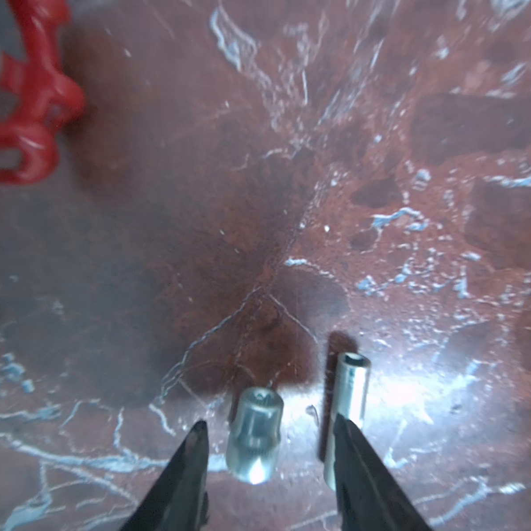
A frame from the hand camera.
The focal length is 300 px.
**Question:** Which object is more distant from the gripper's fingertips, the red valve handwheel or the short socket at x=254, y=428?
**Answer:** The red valve handwheel.

**Question:** Going by the photo, to move the long socket at x=352, y=366 to where the red valve handwheel is, would you go right or left?
**Answer:** Left.

**Question:** The red valve handwheel is the goal: which vertical direction on screen gets the long socket at x=352, y=366 there?
**Answer:** Up.

